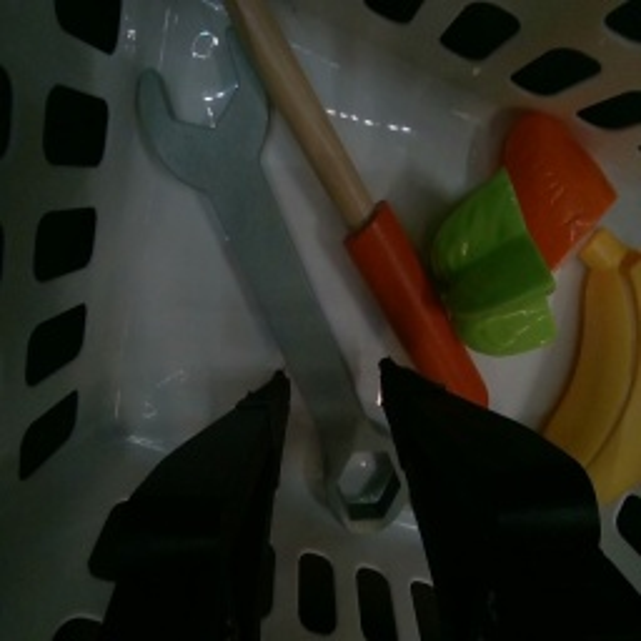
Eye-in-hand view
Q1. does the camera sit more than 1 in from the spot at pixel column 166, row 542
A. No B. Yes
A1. B. Yes

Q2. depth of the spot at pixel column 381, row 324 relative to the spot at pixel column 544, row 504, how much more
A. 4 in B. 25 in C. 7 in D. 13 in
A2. A. 4 in

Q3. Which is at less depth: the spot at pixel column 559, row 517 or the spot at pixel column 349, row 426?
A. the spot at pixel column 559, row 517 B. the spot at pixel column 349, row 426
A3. A. the spot at pixel column 559, row 517

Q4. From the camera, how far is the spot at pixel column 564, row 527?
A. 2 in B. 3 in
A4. B. 3 in

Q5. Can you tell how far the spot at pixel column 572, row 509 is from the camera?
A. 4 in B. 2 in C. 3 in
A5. C. 3 in

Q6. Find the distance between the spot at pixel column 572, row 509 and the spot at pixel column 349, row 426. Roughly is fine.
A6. 4 in

